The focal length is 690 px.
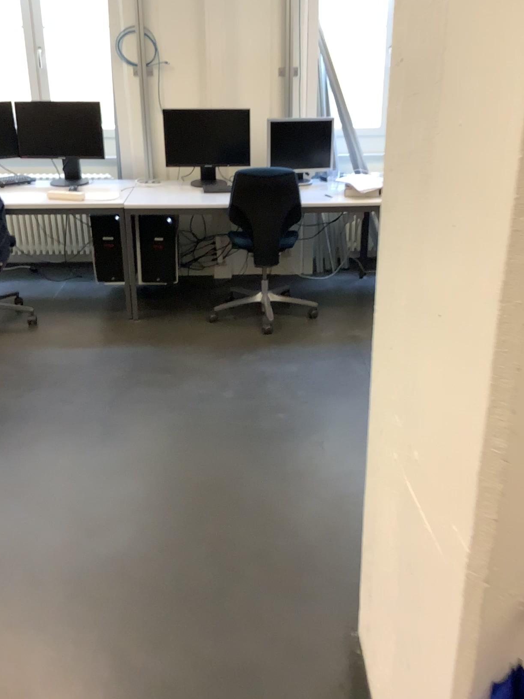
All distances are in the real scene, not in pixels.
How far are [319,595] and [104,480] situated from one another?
0.99m

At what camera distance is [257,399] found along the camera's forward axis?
3.29 meters

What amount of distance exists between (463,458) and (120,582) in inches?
58.2

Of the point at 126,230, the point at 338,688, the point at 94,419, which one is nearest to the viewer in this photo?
the point at 338,688

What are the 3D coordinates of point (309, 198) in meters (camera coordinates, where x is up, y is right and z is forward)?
(0.93, 0.29, 4.18)

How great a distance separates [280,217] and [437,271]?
3.01m

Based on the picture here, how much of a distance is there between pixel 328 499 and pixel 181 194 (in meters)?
2.37

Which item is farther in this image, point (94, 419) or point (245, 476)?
point (94, 419)

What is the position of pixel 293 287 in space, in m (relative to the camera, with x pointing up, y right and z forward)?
(0.42, 0.22, 4.71)

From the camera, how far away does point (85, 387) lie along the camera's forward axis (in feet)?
11.2

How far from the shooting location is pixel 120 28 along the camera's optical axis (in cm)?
433

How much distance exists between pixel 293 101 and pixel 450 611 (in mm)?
4106

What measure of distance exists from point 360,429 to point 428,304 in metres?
1.96

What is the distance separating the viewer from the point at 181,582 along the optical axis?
218 cm

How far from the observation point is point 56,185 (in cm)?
440

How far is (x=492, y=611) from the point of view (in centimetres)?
106

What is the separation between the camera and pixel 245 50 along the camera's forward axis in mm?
4504

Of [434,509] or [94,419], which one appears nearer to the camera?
[434,509]

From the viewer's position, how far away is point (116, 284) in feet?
14.8

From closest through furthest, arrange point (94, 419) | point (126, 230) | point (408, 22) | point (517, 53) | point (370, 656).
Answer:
point (517, 53)
point (408, 22)
point (370, 656)
point (94, 419)
point (126, 230)

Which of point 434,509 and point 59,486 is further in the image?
point 59,486

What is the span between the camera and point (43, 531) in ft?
7.88

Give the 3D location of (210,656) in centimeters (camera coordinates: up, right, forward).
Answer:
(-84, -14, 192)
